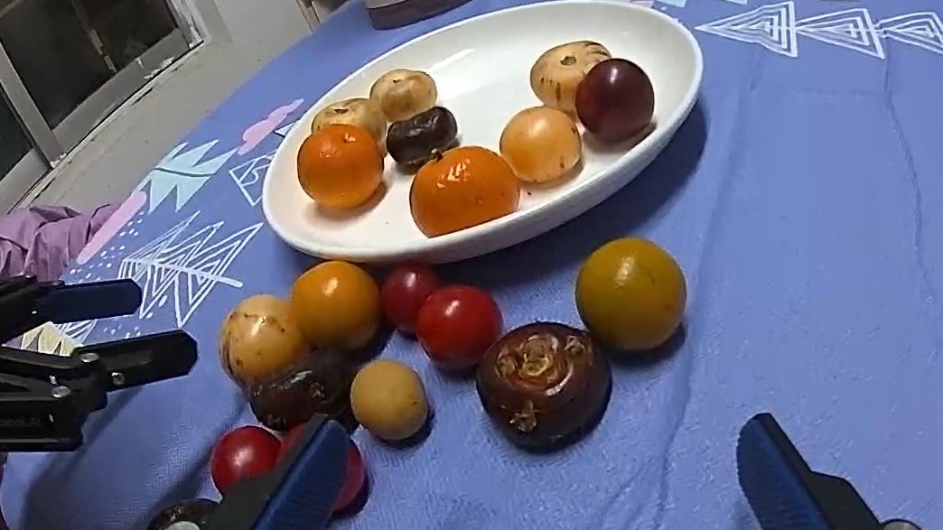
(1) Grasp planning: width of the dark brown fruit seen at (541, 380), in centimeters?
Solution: Roughly 4 centimeters.
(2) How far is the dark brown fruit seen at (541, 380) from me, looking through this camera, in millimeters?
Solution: Roughly 167 millimeters.
